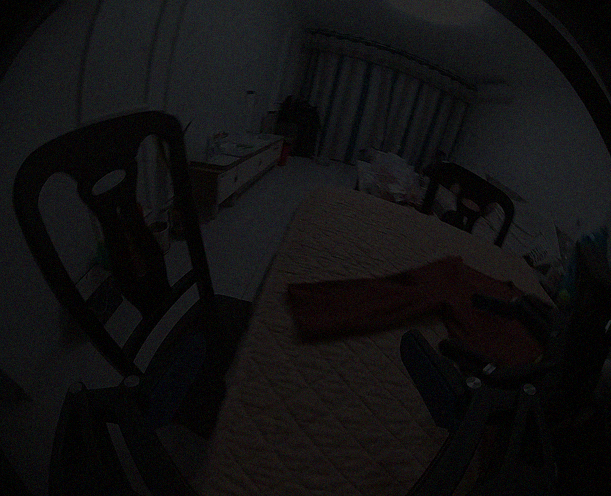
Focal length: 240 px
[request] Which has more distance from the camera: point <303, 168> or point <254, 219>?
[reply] point <303, 168>
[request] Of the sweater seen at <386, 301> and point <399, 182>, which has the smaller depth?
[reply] the sweater seen at <386, 301>
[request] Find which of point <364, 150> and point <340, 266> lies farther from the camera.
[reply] point <364, 150>
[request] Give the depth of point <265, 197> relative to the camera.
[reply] 2.14 metres
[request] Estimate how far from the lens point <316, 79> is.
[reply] 3.06 metres
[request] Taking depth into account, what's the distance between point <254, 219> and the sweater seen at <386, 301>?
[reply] 1.65 metres
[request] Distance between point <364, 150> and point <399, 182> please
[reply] 2.60 metres
